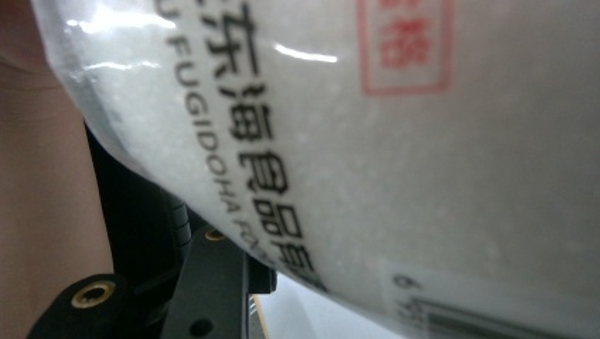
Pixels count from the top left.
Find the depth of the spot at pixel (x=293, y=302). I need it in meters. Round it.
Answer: 0.29 m
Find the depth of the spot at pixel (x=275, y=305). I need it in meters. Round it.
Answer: 0.30 m
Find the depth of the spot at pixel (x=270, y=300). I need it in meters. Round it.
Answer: 0.31 m
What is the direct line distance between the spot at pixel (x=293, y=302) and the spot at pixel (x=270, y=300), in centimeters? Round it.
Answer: 3 cm
